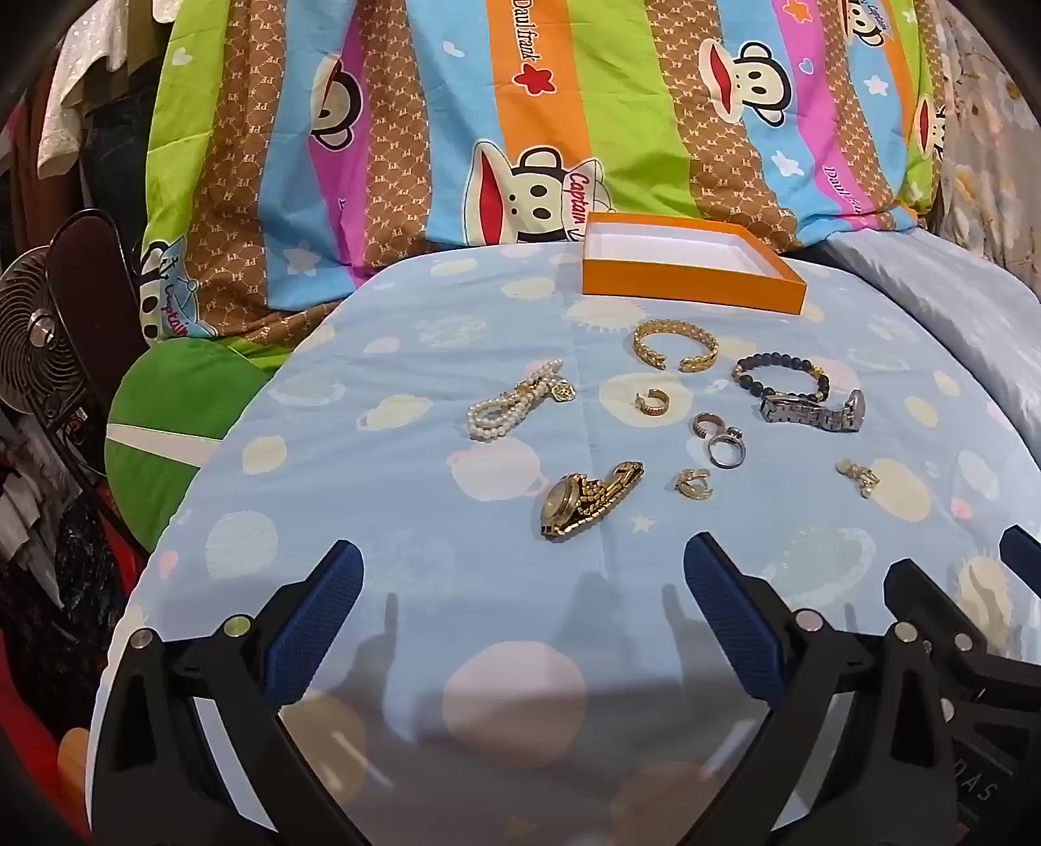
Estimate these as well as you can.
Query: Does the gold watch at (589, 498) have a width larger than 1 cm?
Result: Yes
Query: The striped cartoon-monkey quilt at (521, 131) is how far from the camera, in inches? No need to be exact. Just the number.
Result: 18
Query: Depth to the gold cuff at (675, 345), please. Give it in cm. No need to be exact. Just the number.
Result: 26
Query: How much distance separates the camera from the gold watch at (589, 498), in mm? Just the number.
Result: 165
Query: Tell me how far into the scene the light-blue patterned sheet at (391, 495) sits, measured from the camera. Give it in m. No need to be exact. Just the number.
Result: 0.19
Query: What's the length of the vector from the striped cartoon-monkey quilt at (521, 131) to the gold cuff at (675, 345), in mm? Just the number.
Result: 432
